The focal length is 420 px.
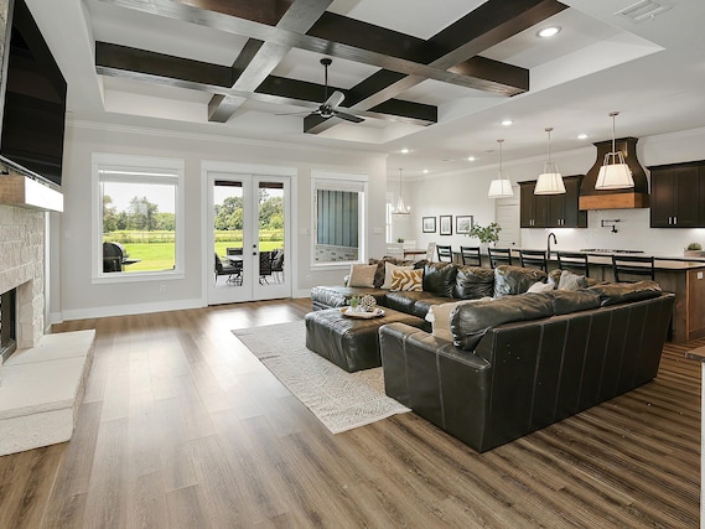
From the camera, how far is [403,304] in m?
5.24

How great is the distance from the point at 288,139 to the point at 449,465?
20.3 feet

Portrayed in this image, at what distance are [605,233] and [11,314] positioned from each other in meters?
9.08

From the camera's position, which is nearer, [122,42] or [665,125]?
[122,42]

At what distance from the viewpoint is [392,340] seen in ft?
10.1

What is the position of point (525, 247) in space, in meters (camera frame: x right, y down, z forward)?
(3.95, -0.40, 9.70)

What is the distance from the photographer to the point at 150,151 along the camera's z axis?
6.45 meters

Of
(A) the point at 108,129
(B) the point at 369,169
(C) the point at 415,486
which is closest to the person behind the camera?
(C) the point at 415,486

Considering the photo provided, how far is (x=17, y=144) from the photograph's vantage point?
2767mm

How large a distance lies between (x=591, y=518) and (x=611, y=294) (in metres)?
1.72

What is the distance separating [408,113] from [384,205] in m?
2.94

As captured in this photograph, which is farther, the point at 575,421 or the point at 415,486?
the point at 575,421

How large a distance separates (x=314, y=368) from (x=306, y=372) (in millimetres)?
114

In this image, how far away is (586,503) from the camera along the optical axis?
2096 millimetres

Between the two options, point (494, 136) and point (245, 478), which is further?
point (494, 136)

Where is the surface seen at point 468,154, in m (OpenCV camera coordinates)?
(2.43, -2.31, 8.86)

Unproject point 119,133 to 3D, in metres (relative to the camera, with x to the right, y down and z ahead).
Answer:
(-3.52, -1.99, 6.18)

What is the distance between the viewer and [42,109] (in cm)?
319

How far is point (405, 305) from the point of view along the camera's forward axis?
521 cm

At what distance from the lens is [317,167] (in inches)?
316

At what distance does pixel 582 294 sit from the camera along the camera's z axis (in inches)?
119

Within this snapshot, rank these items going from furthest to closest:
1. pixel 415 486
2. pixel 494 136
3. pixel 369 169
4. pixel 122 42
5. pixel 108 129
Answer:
pixel 369 169 → pixel 494 136 → pixel 108 129 → pixel 122 42 → pixel 415 486

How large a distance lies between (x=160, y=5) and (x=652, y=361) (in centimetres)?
480
